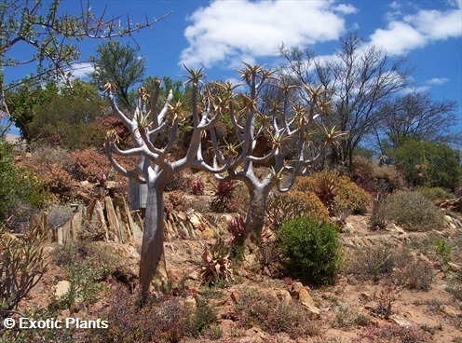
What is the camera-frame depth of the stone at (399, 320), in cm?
792.6
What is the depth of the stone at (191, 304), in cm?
739.5
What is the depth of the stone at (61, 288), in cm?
752.1
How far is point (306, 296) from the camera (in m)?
8.37
